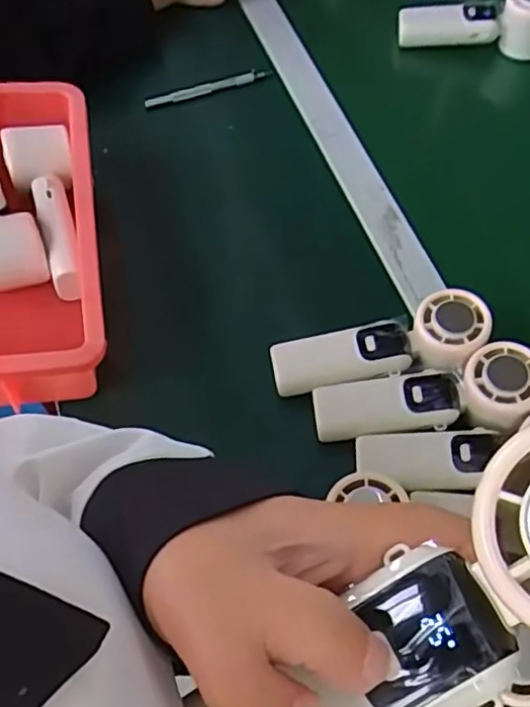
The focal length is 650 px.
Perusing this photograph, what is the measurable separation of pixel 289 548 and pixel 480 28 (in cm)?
71.2

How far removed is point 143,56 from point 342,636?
732mm

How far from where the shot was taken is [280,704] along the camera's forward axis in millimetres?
147

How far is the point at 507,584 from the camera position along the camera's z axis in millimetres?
147

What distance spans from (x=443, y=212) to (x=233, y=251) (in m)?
0.376

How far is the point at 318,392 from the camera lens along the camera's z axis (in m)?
0.495

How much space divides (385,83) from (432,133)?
10.1 cm

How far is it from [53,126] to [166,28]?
231mm

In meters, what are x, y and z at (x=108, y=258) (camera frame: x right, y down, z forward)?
(-0.155, -0.093, 0.661)

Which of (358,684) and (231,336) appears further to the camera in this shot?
(231,336)

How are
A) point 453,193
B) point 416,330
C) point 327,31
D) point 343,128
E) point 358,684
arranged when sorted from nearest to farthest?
1. point 358,684
2. point 416,330
3. point 343,128
4. point 453,193
5. point 327,31

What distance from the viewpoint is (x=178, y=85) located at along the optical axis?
0.690 meters

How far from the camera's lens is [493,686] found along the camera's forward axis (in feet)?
0.518

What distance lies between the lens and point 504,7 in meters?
0.708

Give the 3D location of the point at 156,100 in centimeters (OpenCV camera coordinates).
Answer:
(-10.9, -25.4, 68.3)

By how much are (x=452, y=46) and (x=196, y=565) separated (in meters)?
0.731

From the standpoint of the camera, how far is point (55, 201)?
0.557 m

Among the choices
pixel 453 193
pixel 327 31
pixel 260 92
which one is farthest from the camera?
pixel 327 31

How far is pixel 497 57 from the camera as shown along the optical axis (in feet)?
2.455

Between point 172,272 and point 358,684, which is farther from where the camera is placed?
point 172,272

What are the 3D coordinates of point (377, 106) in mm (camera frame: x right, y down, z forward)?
(135, -292, 792)

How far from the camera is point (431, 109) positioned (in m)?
0.810

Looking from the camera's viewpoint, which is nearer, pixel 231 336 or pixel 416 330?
pixel 416 330
